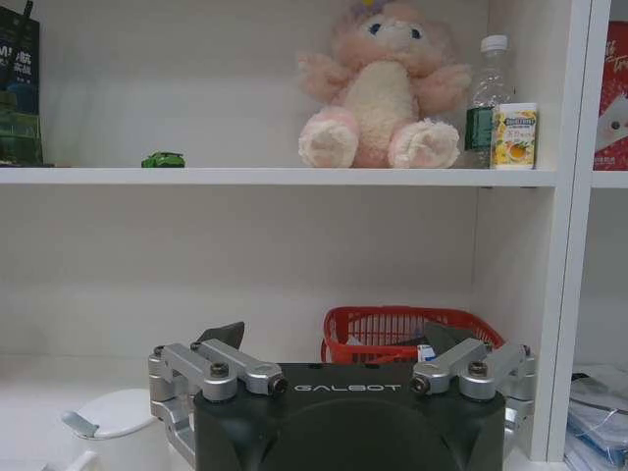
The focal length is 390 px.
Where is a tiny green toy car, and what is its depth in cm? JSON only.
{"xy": [160, 159], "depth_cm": 49.9}
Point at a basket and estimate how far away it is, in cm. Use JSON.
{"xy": [380, 328], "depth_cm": 68.7}
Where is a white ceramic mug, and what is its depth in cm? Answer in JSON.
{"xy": [125, 441], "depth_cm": 36.7}
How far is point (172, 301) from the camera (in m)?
0.72
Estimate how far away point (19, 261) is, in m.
0.73
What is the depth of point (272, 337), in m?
0.71
